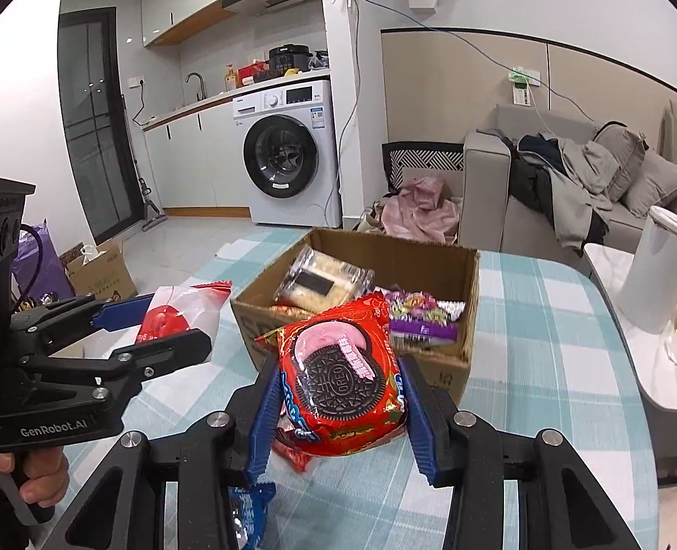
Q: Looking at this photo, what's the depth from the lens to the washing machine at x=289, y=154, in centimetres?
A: 166.0 centimetres.
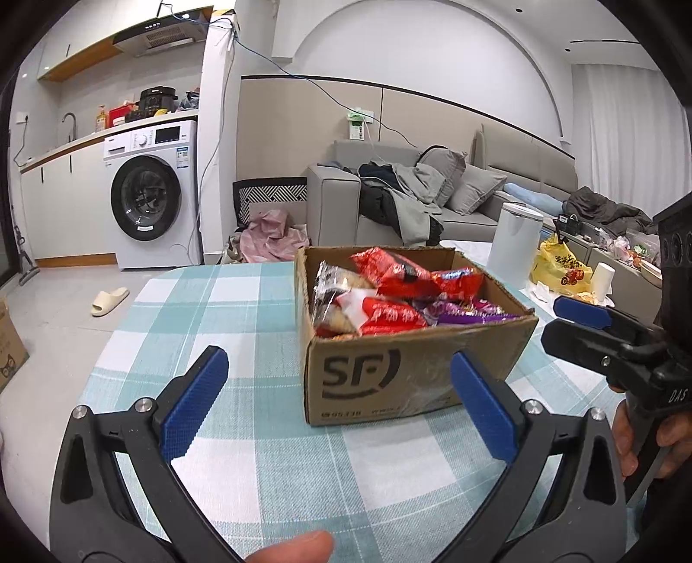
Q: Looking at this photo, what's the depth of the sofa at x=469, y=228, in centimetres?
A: 140.2 centimetres.
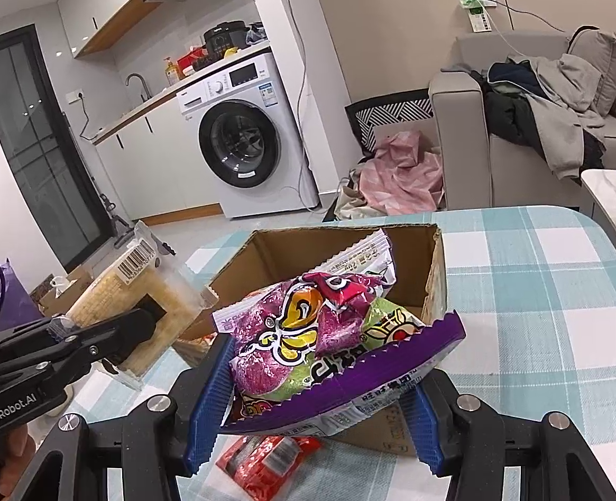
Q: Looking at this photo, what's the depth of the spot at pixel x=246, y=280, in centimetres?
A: 32.2 centimetres.
